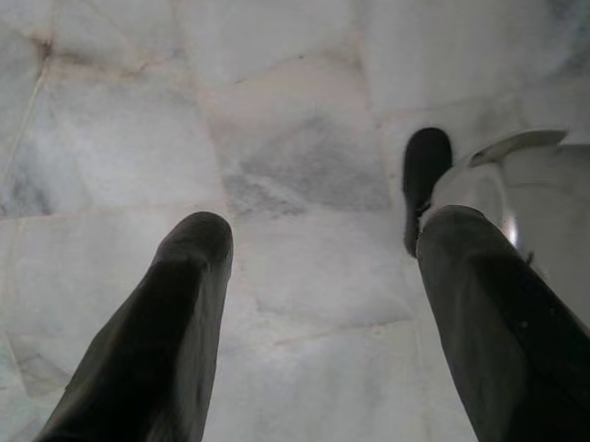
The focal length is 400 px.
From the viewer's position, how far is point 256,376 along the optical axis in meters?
0.65

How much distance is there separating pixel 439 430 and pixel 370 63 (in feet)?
1.90

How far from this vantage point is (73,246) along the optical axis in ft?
2.12

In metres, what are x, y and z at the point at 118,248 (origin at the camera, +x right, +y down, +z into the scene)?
(-0.287, 0.044, 0.641)

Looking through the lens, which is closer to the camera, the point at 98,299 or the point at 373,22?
the point at 373,22

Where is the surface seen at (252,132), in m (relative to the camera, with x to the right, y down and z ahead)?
(-0.062, -0.131, 0.586)

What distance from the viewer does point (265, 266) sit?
2.034 feet

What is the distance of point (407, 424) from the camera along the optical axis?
63.2cm

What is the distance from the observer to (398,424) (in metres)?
0.63

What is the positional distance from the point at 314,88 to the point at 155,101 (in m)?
0.24

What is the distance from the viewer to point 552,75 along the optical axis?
1.765 feet

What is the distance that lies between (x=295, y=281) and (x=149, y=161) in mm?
292

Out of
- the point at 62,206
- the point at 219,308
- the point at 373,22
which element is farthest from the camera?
the point at 62,206

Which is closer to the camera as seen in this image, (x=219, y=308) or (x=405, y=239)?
(x=219, y=308)

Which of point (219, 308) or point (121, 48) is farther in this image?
point (121, 48)

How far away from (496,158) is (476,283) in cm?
20.4

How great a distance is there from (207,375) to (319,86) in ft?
1.77

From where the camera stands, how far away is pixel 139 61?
583 millimetres

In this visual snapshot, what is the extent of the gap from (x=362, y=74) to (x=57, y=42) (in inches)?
18.20

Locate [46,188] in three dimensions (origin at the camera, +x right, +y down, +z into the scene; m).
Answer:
(-0.403, -0.053, 0.635)

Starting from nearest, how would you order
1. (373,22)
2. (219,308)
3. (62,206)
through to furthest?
(219,308)
(373,22)
(62,206)

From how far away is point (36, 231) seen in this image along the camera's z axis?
649 millimetres

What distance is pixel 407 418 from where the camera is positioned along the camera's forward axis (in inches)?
24.83
